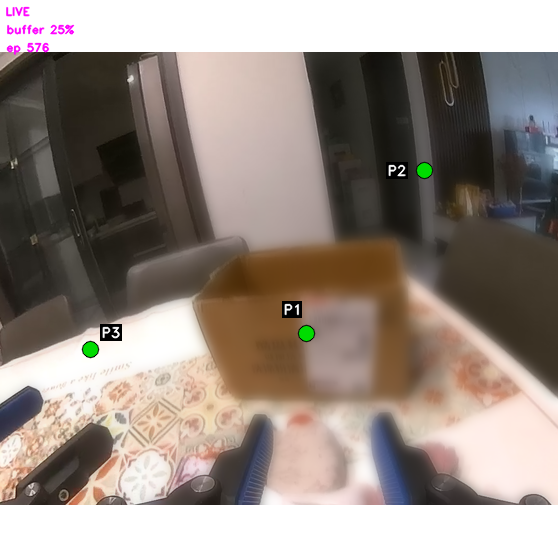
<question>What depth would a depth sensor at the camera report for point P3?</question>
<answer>0.68 m, roughly.</answer>
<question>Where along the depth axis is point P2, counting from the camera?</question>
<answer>2.50 m from the camera.</answer>
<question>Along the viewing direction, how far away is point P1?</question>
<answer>That's 0.33 m.</answer>
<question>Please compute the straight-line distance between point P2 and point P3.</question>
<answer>Roughly 2.73 m in a straight line.</answer>
